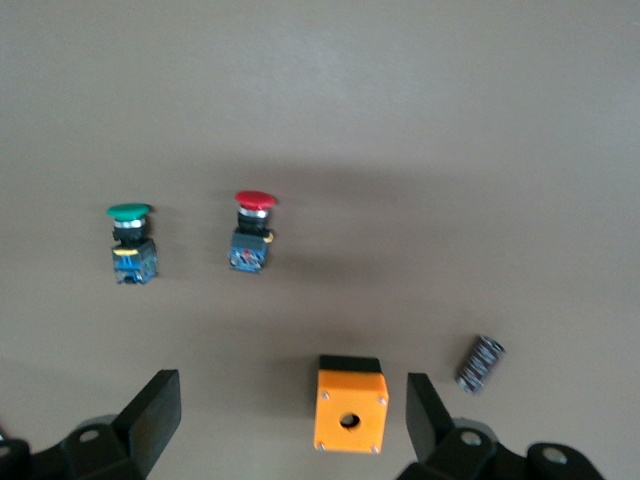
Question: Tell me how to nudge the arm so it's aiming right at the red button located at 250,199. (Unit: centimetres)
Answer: 5.7 centimeters left, 7.5 centimeters up

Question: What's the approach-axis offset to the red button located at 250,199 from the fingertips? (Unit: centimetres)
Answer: 22.2 centimeters

